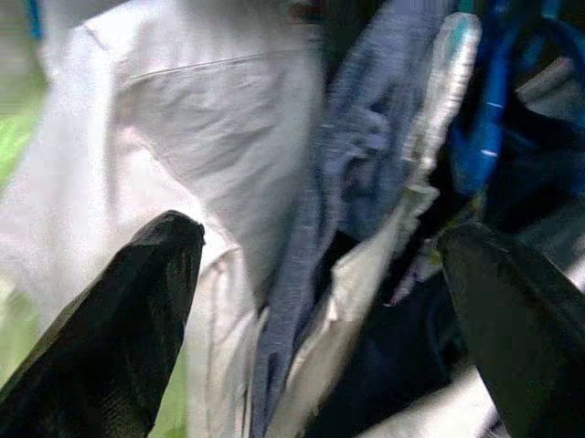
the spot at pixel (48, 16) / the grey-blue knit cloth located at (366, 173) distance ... 20 centimetres.
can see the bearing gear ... No.
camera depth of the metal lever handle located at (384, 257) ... Not found.
